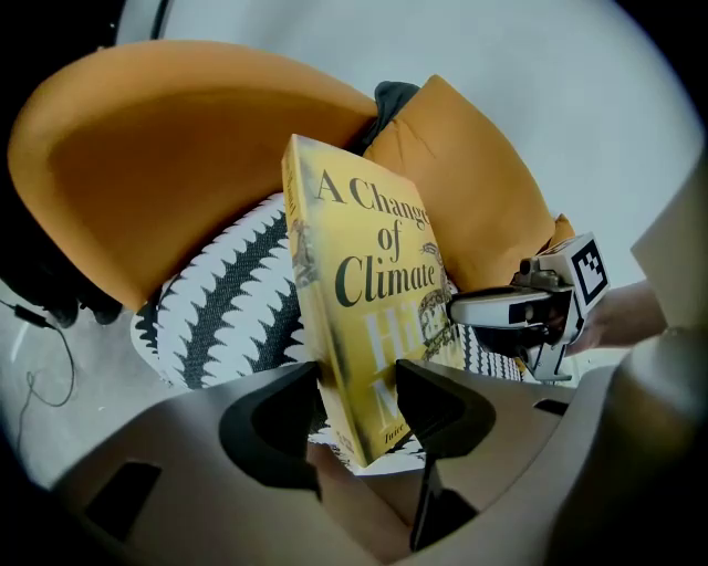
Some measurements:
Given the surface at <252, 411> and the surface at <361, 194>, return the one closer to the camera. surface at <252, 411>
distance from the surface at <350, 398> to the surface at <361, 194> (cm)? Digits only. 13.9
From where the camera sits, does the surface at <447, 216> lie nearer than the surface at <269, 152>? No.
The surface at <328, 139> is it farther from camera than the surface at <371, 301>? Yes.
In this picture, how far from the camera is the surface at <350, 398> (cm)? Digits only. 8.9
